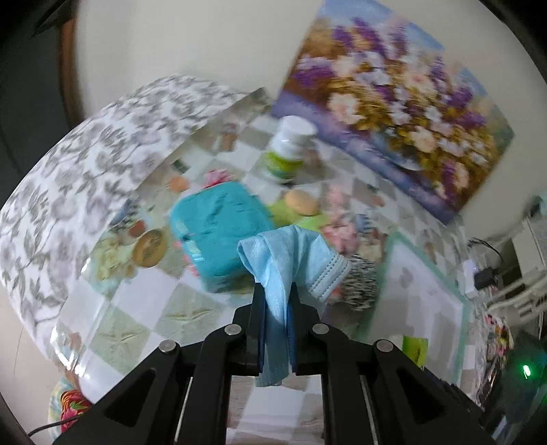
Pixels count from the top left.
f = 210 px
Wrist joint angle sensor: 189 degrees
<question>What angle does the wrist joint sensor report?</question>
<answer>189 degrees</answer>
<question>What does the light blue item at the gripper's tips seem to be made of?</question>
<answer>Soft fabric</answer>
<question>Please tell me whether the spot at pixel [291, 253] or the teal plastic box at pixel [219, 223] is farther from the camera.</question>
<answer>the teal plastic box</answer>
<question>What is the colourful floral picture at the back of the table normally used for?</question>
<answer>It is normally used to decorate a room.</answer>
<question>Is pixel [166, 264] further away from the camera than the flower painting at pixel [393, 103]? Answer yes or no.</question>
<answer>no</answer>
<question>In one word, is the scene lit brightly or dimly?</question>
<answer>Brightly</answer>
